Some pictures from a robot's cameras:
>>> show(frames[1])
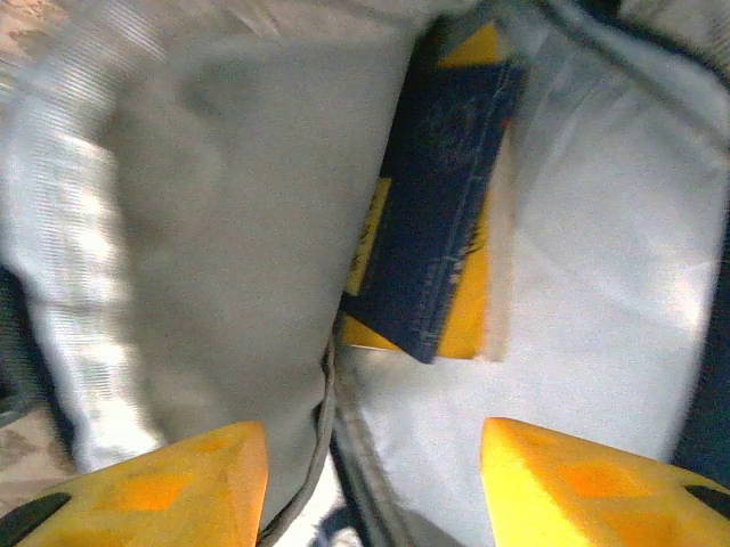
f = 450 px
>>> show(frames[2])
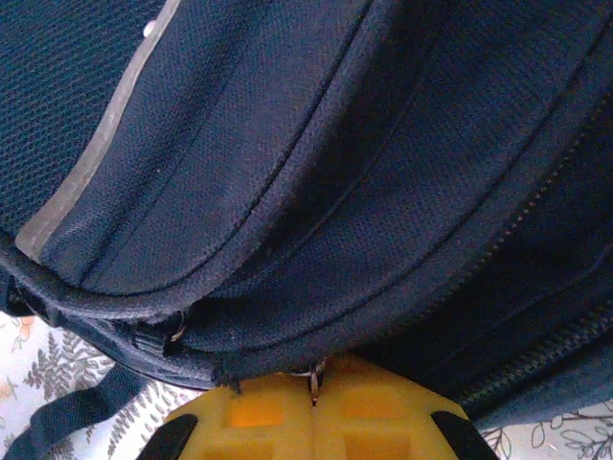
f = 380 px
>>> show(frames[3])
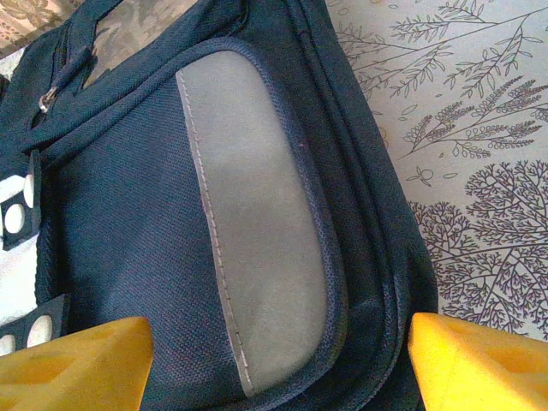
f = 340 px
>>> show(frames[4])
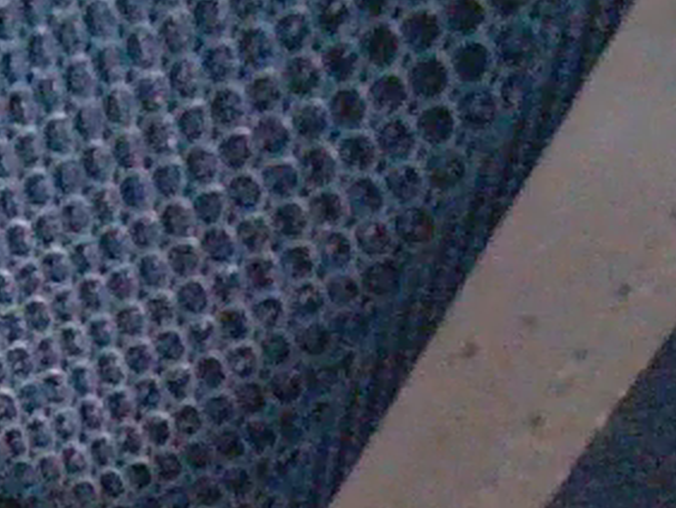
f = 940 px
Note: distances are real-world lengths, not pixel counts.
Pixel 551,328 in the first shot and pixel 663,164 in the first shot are 93 mm apart.
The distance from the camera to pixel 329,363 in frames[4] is 62 mm.
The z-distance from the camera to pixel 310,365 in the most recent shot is 62 mm.
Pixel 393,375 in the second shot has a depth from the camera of 77 mm.
